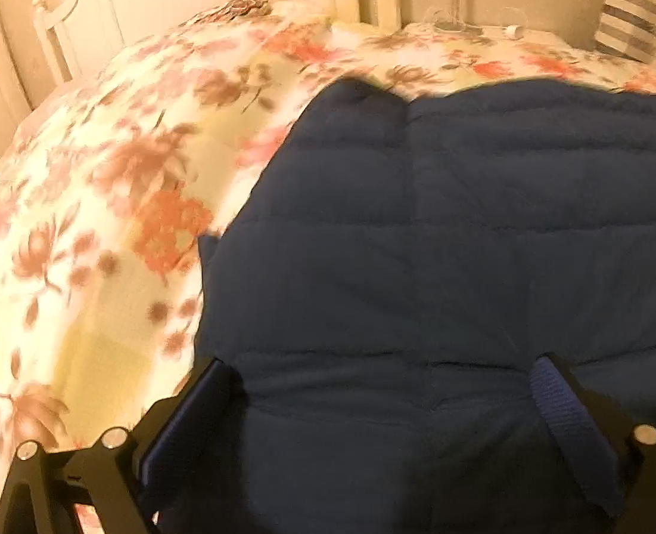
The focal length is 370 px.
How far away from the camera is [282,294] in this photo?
0.119 m

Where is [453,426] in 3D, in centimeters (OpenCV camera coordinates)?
(3.3, 4.4, 8.9)

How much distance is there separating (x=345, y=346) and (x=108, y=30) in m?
1.659

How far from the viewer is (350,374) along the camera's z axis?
3.99 inches

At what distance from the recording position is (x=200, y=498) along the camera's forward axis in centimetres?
8.5

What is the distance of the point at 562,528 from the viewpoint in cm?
6.3

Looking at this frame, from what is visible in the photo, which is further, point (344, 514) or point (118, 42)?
point (118, 42)

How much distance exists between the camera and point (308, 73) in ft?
1.204

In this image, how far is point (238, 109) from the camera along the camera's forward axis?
0.294 metres

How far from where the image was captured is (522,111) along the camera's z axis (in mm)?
168

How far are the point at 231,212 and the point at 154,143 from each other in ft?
0.294

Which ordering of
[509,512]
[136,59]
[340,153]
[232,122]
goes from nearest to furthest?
[509,512] < [340,153] < [232,122] < [136,59]

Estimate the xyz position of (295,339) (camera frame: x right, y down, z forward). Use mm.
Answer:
(-10, 22, 109)

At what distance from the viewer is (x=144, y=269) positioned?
0.640 ft

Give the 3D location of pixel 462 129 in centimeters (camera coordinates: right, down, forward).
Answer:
(6.4, -6.8, 16.4)

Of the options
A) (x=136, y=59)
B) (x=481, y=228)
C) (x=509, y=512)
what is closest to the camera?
(x=509, y=512)

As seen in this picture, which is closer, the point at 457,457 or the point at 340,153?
the point at 457,457

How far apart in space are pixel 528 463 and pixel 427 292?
60 mm

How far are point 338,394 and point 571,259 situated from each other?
0.093 m

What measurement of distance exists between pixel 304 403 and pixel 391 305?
0.127 ft

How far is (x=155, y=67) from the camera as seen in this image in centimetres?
33.1

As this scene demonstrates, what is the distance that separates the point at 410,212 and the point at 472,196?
0.089ft

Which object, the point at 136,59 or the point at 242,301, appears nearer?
the point at 242,301
